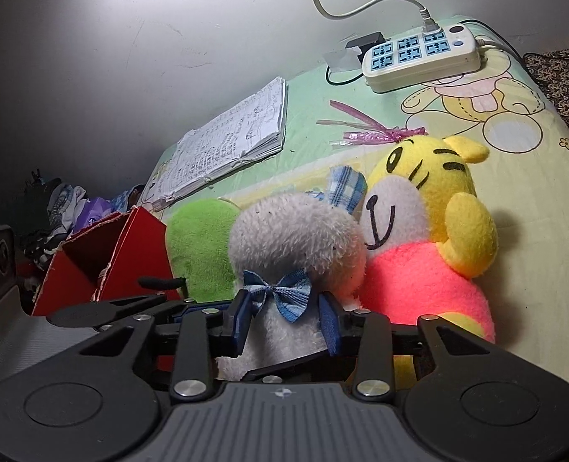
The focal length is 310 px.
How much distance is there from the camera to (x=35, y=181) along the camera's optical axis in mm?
885

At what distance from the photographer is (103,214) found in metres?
0.749

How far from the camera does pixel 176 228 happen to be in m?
0.236

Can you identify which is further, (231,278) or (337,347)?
(231,278)

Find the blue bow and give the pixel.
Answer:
(277, 290)

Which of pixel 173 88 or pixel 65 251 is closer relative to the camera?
pixel 65 251

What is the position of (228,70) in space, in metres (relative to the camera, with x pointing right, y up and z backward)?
(-0.111, 0.318, -0.555)

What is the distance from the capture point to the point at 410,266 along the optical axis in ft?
0.547

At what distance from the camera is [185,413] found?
0.158ft

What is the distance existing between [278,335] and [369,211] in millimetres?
112

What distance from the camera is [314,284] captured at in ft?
0.448

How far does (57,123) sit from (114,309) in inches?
33.82

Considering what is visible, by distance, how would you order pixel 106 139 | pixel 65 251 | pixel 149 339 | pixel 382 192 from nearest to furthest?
1. pixel 149 339
2. pixel 382 192
3. pixel 65 251
4. pixel 106 139

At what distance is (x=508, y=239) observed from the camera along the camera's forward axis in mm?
198

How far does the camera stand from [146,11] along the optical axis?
44.5 centimetres

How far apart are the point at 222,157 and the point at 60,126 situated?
626mm

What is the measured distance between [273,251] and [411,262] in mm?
83

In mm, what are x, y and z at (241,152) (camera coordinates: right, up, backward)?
(-65, 119, -459)
